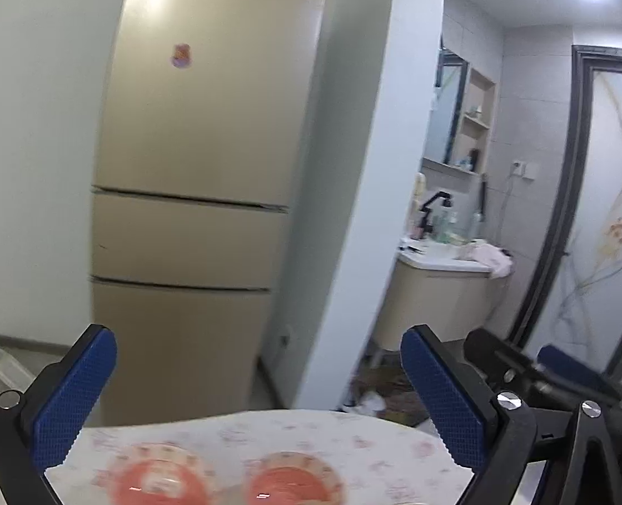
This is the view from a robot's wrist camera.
### between the spot at x=21, y=66 and the spot at x=33, y=419 which is further from camera
A: the spot at x=21, y=66 B: the spot at x=33, y=419
A

### Check: the spot at x=419, y=138 nearer than 80 centimeters to camera?
A: No B: Yes
A

### Which lies at the greater depth: the spot at x=183, y=461 or the spot at x=501, y=104?
A: the spot at x=501, y=104 B: the spot at x=183, y=461
A

### How much distance lies between the spot at x=501, y=104 and the spot at x=33, y=419, point to point?
A: 240 centimeters B: 517 centimeters C: 163 centimeters D: 352 centimeters
A

